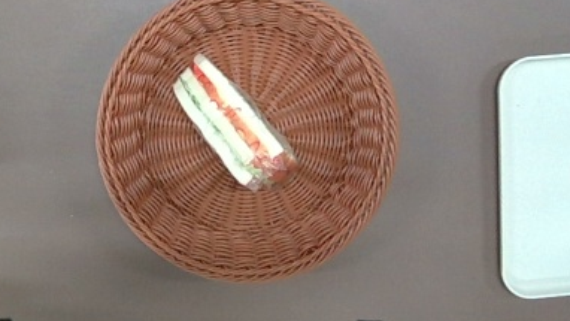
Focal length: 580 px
Imagine someone sliding the sandwich over to the basket near (142, 211). Right or left, in the image?
Left
Looking at this image, is the basket near (142, 211) too wide for a gripper whose fingers open to 20 in?
No
To land on the sandwich, should the basket near (142, 211) move up or down on screen?
Up
